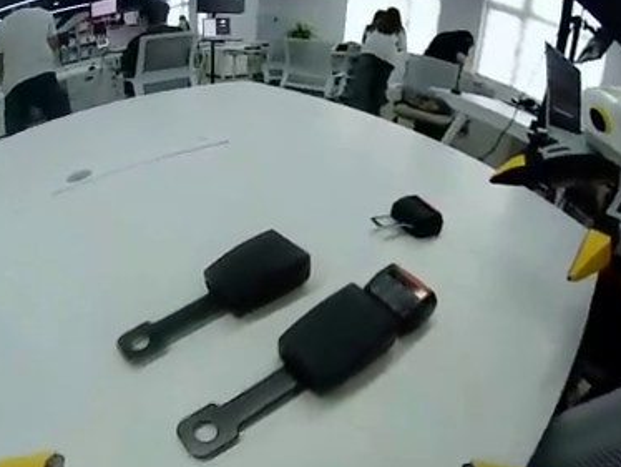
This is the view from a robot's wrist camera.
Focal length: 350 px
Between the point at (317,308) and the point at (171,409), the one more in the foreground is the point at (171,409).
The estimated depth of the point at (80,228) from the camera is 30 centimetres.
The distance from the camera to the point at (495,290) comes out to 32 centimetres.
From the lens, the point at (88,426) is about 15 centimetres away.
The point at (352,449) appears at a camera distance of 17 centimetres.
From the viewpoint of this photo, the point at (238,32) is 388 centimetres away.
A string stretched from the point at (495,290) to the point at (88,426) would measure 36 centimetres.
